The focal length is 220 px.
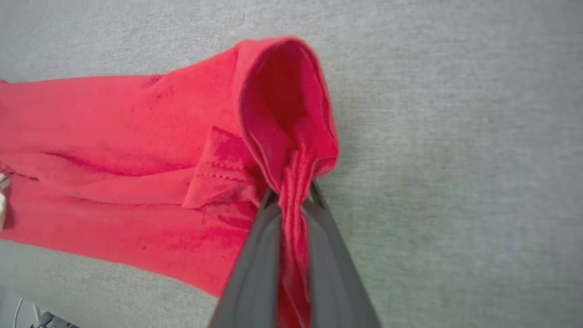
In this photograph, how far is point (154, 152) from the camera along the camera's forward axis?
6.05 inches

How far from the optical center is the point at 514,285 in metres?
0.10

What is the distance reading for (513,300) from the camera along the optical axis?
101mm

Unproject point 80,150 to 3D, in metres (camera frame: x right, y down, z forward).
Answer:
(-0.169, -0.008, 0.174)

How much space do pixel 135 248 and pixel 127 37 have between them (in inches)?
6.92

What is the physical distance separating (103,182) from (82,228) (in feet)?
0.15

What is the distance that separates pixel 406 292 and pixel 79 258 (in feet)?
0.80

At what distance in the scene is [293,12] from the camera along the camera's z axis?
15.1cm

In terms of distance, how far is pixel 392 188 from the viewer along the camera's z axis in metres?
0.12

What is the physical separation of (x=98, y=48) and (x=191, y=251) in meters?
0.20

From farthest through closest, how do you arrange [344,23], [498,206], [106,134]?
[106,134] → [344,23] → [498,206]

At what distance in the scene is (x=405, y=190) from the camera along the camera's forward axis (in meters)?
0.12

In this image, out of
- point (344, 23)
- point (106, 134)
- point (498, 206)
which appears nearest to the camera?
point (498, 206)

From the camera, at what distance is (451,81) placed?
0.12m

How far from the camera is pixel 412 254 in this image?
114 millimetres

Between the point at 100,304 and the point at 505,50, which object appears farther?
the point at 100,304

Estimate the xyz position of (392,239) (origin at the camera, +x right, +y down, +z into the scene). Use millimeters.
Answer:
(55, 42, 117)

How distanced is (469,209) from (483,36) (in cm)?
9.8

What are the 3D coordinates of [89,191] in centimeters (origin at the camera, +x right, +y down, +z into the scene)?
(-15.1, 2.3, 16.3)

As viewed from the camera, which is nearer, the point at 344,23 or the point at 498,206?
the point at 498,206

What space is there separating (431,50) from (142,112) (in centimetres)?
19.1

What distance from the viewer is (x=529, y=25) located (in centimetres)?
11.6

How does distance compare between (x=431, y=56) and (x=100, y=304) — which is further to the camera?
(x=100, y=304)
